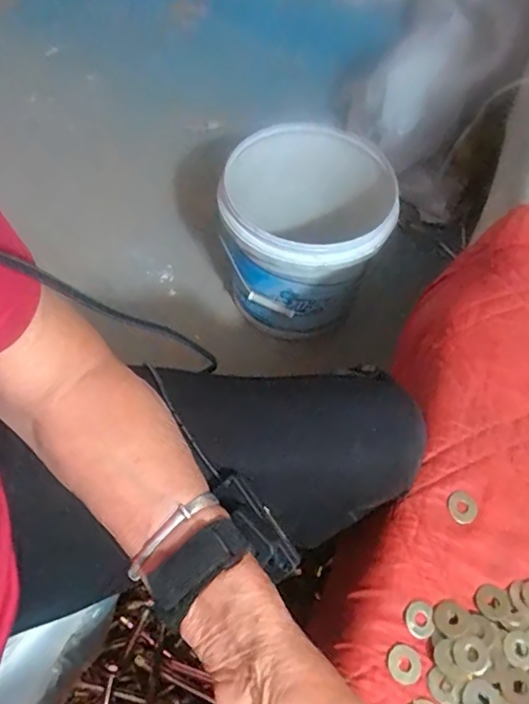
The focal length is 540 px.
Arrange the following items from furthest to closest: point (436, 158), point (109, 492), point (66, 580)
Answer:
point (436, 158) → point (66, 580) → point (109, 492)

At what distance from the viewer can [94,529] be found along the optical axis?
1.480ft

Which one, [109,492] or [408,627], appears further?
[408,627]

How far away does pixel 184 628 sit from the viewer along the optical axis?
296 millimetres

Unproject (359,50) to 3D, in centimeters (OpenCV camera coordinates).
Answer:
(22.1, -70.4, 125.5)

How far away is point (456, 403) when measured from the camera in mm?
427

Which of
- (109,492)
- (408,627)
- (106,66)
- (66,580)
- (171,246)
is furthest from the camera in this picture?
(106,66)

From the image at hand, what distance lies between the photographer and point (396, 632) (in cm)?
34.9

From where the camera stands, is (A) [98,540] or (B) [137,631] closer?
(A) [98,540]

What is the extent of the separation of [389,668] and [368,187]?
2.287ft

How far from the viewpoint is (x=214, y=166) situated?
3.800ft

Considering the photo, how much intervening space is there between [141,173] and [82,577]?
1.035 m

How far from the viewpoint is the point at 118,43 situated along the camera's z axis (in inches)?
55.93

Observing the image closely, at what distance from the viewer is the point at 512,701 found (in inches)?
12.81

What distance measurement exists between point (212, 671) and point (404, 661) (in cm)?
13.2

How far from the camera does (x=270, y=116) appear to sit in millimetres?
1359

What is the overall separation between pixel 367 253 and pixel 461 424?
1.282 ft

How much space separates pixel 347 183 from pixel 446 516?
2.067 feet

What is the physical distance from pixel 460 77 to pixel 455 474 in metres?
0.887

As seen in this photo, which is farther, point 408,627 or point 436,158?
point 436,158

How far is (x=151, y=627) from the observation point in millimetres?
540

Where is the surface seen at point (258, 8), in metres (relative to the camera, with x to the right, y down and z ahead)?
(-0.016, -0.866, 1.357)

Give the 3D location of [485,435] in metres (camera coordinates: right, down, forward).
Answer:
(0.172, 0.065, 0.417)
